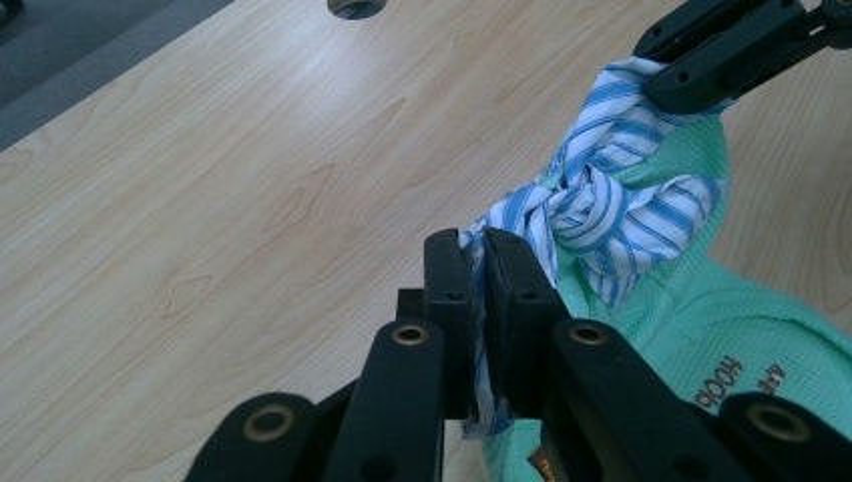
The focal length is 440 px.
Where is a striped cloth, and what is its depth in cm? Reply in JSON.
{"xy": [625, 227], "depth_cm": 12.2}
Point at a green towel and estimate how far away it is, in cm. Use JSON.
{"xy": [728, 338], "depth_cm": 21.3}
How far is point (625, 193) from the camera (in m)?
0.116
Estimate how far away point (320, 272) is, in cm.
24.6
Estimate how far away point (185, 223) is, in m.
0.263
